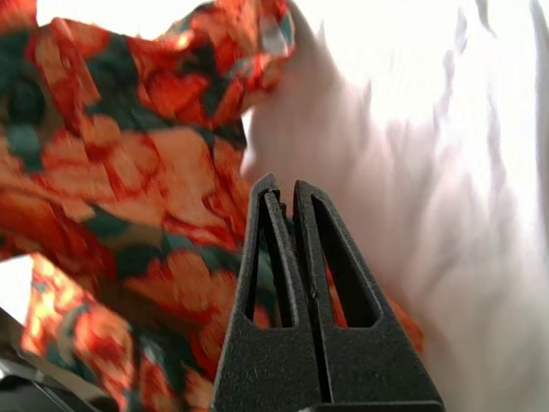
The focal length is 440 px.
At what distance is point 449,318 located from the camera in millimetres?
287

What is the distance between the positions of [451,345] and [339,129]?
0.179 metres

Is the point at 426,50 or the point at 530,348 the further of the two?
the point at 426,50

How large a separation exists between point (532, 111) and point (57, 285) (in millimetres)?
491

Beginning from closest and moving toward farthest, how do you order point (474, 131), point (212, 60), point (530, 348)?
point (530, 348)
point (474, 131)
point (212, 60)

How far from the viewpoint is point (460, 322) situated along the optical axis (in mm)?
283

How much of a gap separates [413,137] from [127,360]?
1.083 ft

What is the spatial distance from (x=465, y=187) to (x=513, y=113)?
0.057 m

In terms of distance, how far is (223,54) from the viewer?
1.187 feet

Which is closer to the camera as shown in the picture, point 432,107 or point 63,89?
point 63,89

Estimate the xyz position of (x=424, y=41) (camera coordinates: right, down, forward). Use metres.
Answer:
(0.113, -0.124, 0.334)

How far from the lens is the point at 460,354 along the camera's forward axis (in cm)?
28.0

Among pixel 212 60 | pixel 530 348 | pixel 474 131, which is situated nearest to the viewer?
pixel 530 348

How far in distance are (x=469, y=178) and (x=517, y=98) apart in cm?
6.0

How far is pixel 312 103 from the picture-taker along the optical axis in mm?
376

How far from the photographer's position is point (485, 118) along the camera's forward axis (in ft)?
0.990

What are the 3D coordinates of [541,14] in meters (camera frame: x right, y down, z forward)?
(0.177, -0.127, 0.296)

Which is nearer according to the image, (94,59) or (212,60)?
(94,59)

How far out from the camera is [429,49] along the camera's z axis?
1.086 feet

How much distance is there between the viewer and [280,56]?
1.243 feet

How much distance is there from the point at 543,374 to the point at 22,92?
351mm

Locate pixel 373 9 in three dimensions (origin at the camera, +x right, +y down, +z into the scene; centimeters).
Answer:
(8.1, -16.0, 36.1)

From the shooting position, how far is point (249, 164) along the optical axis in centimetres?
39.3
